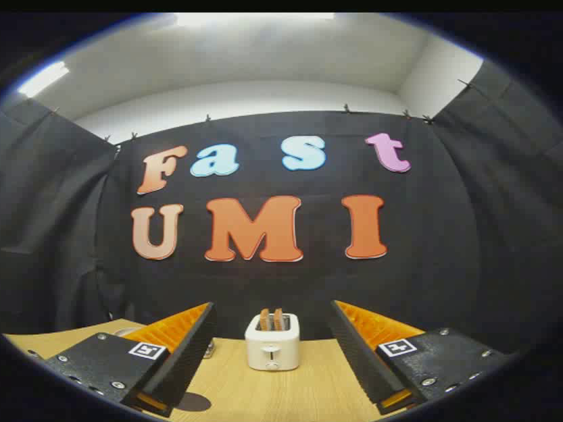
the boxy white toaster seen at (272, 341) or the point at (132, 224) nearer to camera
The boxy white toaster seen at (272, 341) is the nearer one.
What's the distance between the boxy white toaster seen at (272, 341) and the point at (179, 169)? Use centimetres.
Around 99.9 centimetres, point to point.
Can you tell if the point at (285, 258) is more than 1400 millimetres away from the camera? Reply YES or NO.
NO
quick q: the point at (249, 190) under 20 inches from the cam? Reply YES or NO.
NO
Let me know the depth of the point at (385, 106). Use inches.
Close to 63.6 inches.
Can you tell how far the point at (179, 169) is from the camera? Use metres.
The point at (179, 169) sits about 1.043 metres away.
